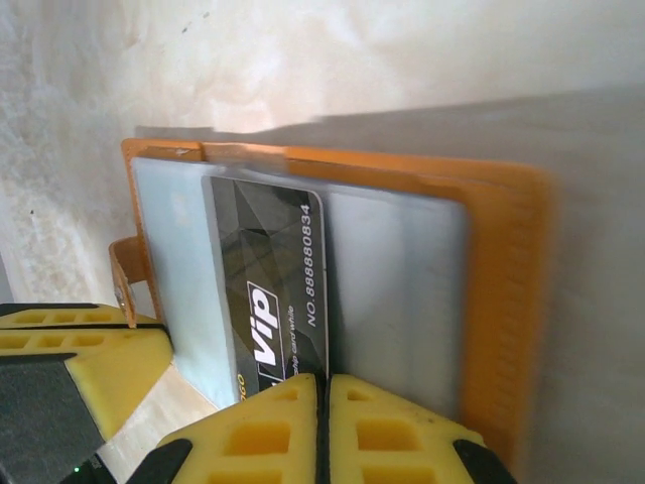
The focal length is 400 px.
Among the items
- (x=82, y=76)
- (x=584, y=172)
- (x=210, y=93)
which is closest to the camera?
(x=584, y=172)

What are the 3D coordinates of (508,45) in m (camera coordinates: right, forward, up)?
(0.030, 0.063, 0.032)

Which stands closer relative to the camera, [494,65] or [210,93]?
[494,65]

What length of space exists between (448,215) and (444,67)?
0.027 m

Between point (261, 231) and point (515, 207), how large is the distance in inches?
2.25

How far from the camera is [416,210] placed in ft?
0.227

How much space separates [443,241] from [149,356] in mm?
132

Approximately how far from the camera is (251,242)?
0.102 meters

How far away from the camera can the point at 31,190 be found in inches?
12.26

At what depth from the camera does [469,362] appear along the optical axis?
7.4cm

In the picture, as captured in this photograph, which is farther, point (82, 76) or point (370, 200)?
point (82, 76)

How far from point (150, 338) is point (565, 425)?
0.140m

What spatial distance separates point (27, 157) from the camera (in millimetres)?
296

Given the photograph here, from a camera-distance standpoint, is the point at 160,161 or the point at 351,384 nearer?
the point at 351,384

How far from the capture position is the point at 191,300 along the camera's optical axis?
139 mm

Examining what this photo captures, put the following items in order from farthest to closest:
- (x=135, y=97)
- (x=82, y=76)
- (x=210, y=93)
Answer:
1. (x=82, y=76)
2. (x=135, y=97)
3. (x=210, y=93)

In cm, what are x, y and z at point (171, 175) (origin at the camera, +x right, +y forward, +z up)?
(-4.8, 12.6, 2.3)

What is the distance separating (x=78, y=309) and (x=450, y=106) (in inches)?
6.67

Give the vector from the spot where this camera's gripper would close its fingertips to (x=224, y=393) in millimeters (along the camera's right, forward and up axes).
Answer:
(-35, 46, -17)

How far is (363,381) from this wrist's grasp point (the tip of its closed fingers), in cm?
1.4

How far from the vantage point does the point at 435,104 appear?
0.242 feet

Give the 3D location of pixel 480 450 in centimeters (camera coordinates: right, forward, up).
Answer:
(2.4, 6.0, -3.1)

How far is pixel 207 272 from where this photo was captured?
0.125 m

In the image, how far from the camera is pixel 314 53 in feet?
0.294

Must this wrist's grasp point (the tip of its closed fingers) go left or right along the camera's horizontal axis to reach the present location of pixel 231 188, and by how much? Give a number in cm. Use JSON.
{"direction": "left", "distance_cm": 2.4}

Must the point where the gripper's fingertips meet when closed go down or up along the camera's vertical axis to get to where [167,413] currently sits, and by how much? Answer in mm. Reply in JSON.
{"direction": "down", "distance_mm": 59}

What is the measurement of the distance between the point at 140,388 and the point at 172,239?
6.2cm
